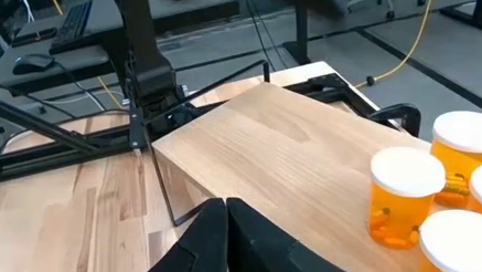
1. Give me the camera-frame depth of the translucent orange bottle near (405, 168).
0.244 m
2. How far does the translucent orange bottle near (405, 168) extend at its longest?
0.075 m
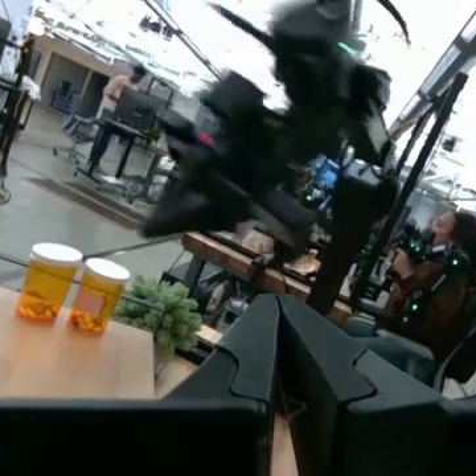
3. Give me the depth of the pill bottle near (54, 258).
0.398 m
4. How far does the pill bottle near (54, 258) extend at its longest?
0.078 m
